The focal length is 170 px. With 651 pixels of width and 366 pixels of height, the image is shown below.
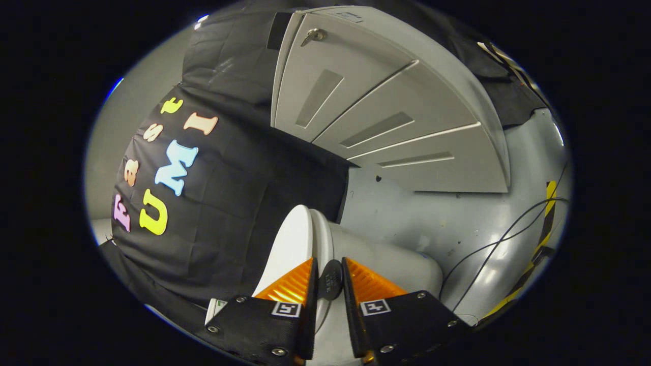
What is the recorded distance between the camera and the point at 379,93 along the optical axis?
14.1 centimetres

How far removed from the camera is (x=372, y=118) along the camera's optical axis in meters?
0.20

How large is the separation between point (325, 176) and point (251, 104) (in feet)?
2.44

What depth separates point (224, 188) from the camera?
814 millimetres

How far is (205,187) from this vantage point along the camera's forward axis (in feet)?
2.53

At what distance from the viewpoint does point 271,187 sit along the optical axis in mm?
929

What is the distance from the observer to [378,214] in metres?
0.74

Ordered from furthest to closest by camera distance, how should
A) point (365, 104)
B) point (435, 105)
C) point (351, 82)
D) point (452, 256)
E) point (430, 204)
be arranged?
point (430, 204) → point (452, 256) → point (365, 104) → point (351, 82) → point (435, 105)

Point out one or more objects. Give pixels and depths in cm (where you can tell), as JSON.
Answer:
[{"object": "black cloth wall", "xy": [229, 193], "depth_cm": 82.3}, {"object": "grey metal cabinet", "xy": [386, 112], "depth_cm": 17.2}, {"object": "white toilet lid", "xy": [292, 239]}, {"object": "grey floor", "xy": [432, 213], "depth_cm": 49.6}]

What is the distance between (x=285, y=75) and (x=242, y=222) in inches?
35.22

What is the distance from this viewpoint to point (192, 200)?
0.73 m

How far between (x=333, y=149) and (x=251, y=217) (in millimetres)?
705

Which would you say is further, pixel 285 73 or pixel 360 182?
pixel 360 182

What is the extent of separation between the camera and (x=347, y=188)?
109.6 cm

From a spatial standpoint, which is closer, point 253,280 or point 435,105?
point 435,105

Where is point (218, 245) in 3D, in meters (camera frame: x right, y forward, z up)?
(-0.649, 0.752, -0.369)

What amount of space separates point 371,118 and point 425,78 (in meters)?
0.12

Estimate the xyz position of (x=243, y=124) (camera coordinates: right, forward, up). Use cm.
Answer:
(-56.3, 89.1, 47.8)
